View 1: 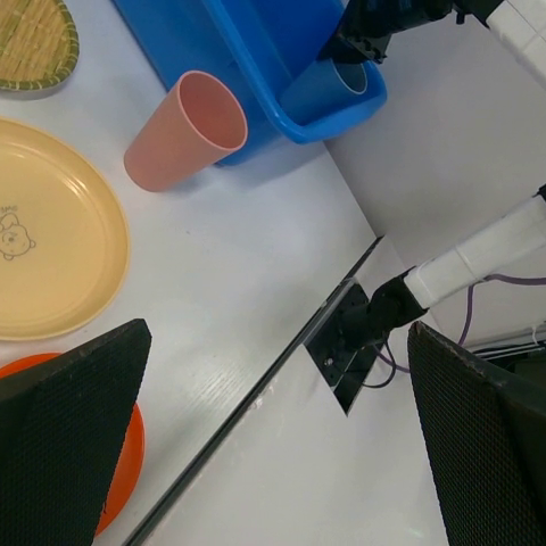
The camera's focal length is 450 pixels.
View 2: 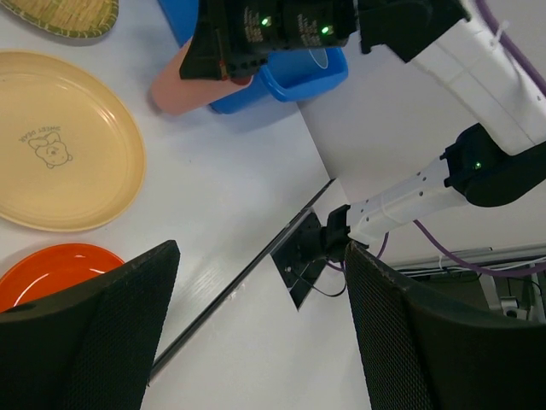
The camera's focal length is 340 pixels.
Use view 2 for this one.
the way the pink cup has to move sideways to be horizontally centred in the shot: right.
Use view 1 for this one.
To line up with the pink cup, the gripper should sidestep left.
